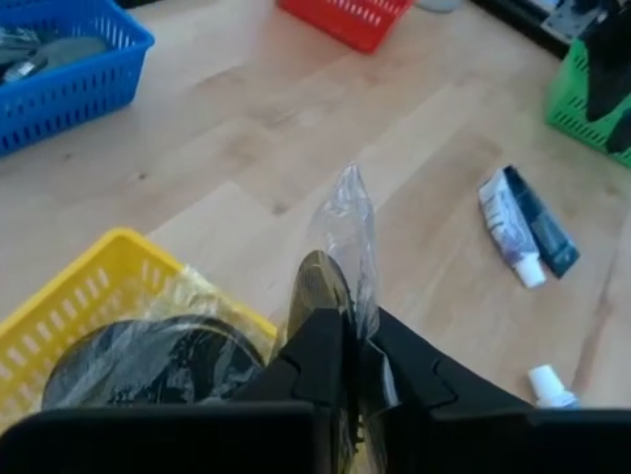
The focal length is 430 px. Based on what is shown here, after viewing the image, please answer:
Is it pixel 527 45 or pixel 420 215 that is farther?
pixel 527 45

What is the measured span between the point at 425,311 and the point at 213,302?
0.524ft

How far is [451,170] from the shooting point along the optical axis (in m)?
0.40

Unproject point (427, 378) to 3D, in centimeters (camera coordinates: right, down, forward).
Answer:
(1.8, 2.2, 6.7)

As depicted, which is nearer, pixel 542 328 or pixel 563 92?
pixel 542 328

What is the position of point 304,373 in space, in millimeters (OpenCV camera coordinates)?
(-2, 22, 68)

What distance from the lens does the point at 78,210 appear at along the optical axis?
0.27 m

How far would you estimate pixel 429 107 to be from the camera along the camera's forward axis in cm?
44.5

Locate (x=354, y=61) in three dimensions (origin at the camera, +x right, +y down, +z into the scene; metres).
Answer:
(0.041, -0.185, 0.452)

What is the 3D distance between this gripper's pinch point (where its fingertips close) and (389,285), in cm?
20.1

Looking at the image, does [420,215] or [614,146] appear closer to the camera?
[614,146]

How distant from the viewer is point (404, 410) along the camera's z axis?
0.07m

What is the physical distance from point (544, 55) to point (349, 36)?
321 millimetres

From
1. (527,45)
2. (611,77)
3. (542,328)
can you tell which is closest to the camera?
(611,77)

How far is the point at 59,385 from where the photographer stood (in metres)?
0.18

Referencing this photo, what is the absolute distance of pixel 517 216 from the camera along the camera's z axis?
0.35m

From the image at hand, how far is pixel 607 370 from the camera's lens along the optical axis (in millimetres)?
319

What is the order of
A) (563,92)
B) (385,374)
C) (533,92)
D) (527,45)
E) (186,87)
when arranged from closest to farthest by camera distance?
(385,374) → (186,87) → (563,92) → (533,92) → (527,45)

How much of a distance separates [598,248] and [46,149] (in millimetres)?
465

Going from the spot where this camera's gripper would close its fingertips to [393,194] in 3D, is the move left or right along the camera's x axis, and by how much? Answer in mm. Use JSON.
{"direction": "right", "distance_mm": 57}

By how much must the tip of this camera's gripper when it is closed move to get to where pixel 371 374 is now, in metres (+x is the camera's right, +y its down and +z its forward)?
(0.004, 0.007, -0.025)

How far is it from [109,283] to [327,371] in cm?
18.4

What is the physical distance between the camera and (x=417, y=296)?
1.003ft

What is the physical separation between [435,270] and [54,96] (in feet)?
0.95

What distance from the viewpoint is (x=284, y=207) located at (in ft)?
1.04

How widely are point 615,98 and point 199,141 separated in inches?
11.27

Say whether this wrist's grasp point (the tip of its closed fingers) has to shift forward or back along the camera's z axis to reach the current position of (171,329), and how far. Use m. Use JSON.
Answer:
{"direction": "forward", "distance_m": 0.084}
